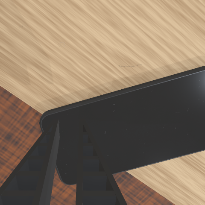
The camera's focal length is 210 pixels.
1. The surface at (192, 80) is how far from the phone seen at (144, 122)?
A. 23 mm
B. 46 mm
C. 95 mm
B.
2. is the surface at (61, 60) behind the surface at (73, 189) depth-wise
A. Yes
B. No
B.
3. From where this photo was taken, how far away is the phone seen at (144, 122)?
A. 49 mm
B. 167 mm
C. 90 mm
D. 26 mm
B.
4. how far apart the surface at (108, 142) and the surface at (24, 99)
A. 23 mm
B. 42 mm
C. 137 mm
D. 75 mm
D.
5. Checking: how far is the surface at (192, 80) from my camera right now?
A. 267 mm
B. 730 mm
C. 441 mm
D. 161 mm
D.
